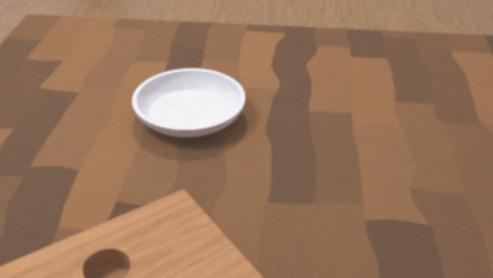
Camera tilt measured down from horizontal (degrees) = 37
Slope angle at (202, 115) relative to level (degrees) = 0
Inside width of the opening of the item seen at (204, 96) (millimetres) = 94
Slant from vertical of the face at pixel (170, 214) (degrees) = 90
